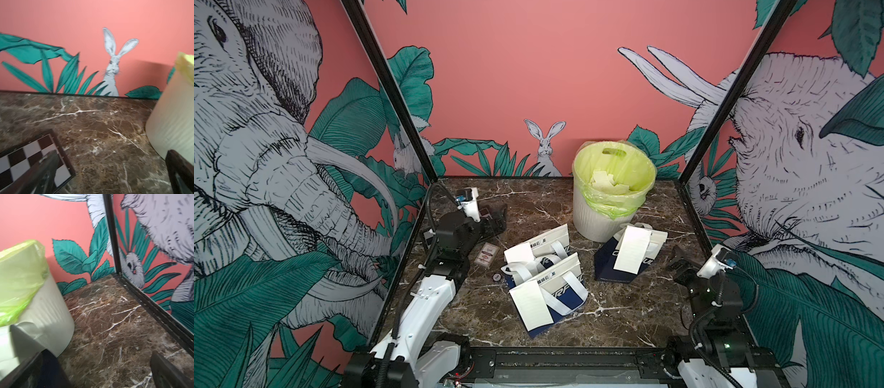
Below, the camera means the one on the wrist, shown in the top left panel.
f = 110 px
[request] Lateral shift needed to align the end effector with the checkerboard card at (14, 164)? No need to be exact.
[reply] 22cm to the left.
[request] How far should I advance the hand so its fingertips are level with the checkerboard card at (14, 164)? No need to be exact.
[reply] 10cm.
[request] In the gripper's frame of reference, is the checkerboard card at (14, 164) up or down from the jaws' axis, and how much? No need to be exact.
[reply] 16cm down.
